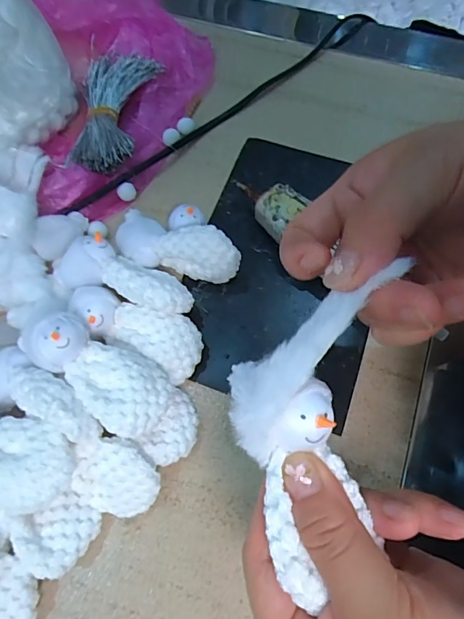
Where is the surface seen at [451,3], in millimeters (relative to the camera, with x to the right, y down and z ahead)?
(312, -433, 606)

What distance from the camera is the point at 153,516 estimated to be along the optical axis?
0.774 feet

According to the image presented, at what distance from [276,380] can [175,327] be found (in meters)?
0.120

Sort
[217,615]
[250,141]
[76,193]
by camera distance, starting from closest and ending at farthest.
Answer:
[217,615] < [76,193] < [250,141]

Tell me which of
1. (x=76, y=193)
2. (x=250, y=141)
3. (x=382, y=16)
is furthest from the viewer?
(x=382, y=16)

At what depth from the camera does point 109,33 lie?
1.194ft

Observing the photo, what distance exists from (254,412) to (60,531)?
14.1 centimetres

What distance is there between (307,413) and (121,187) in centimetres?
23.4

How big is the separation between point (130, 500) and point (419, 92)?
37.6cm

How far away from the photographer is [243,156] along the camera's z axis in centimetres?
33.2

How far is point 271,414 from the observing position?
0.143 metres

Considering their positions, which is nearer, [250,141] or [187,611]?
[187,611]

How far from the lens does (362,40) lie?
378 millimetres

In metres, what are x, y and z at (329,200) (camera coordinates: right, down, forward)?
(0.041, -0.046, 0.181)

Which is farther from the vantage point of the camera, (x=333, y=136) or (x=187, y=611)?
(x=333, y=136)

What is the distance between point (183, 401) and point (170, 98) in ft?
0.805

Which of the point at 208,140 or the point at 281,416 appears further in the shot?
the point at 208,140

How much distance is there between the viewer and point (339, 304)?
0.490ft

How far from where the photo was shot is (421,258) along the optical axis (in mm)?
181

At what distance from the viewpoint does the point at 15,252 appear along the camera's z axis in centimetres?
26.1

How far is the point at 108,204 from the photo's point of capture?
31.5 cm

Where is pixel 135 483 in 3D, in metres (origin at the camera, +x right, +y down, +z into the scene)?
(-0.050, 0.090, 0.221)

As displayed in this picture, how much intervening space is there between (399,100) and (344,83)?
0.049 metres
